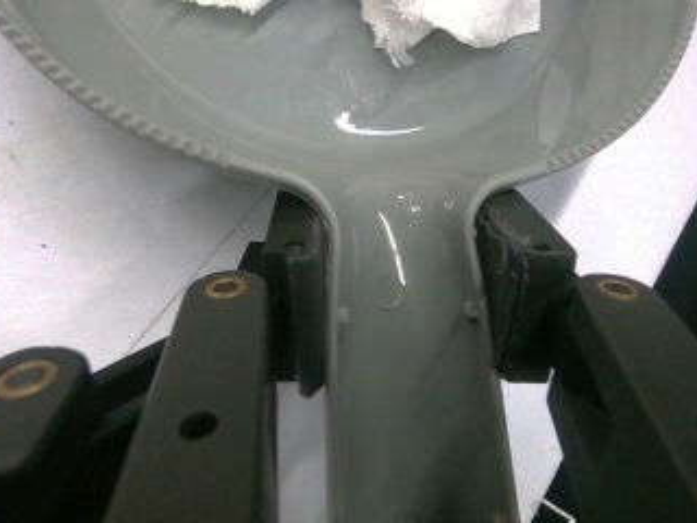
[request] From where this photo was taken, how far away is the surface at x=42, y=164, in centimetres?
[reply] 11.1 cm
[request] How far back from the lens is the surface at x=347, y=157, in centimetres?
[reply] 11.0 cm
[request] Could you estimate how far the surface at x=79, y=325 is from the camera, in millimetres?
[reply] 107 mm
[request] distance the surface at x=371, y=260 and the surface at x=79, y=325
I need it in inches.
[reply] 2.7 in
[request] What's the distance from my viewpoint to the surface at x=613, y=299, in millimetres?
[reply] 73 mm
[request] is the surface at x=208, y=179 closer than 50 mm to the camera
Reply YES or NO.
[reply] NO
